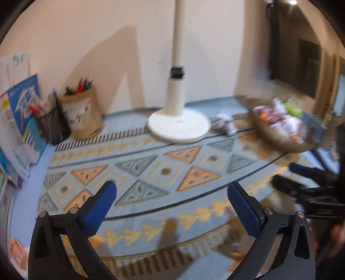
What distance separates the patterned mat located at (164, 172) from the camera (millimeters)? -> 220mm
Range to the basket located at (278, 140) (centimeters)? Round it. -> 24cm
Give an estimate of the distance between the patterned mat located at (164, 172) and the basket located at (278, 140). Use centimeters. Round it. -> 27cm
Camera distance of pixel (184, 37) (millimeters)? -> 282mm
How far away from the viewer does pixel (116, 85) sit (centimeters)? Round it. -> 31cm
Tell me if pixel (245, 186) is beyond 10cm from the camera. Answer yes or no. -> Yes
